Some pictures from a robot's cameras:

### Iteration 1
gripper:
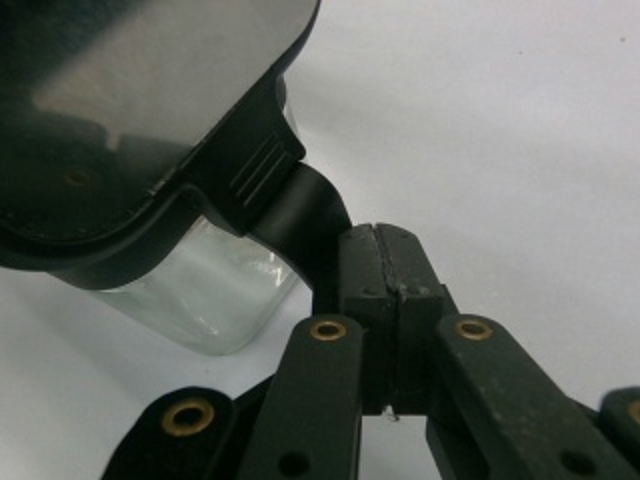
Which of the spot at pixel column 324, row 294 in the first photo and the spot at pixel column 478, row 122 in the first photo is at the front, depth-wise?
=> The spot at pixel column 324, row 294 in the first photo
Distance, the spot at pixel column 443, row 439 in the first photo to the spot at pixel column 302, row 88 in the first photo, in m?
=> 0.178 m

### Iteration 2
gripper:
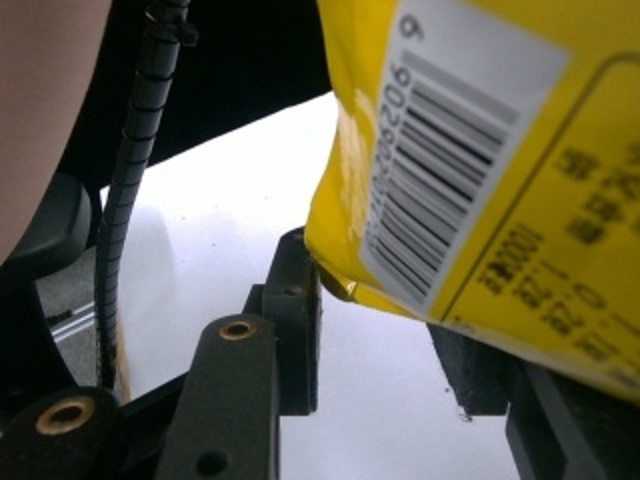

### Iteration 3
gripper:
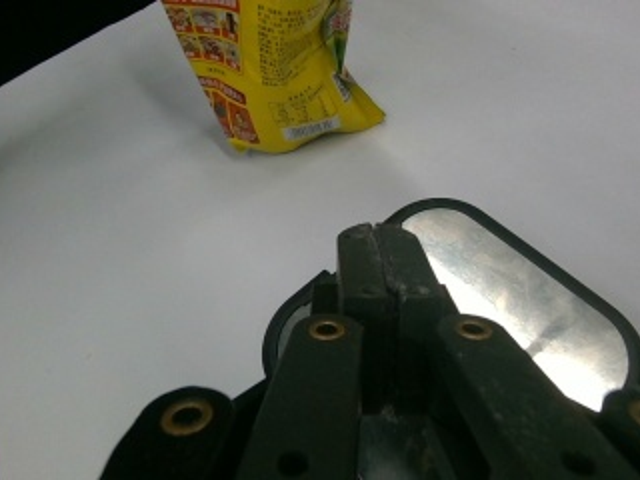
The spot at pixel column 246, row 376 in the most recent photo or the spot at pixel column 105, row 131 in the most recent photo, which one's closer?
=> The spot at pixel column 246, row 376 in the most recent photo
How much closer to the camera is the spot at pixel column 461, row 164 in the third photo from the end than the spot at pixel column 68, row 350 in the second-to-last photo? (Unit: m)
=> 0.958 m
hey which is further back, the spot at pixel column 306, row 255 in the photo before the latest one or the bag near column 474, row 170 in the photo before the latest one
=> The spot at pixel column 306, row 255 in the photo before the latest one
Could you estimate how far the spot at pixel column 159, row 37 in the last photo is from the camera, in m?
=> 0.396 m
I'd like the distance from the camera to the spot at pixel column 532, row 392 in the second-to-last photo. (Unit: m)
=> 0.070 m
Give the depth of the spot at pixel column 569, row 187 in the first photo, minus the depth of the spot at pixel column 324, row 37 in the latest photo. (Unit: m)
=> -0.065 m
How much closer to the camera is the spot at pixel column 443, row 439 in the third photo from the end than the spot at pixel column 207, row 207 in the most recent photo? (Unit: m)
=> 0.202 m
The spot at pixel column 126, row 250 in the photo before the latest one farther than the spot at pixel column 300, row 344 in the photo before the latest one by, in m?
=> 0.239 m
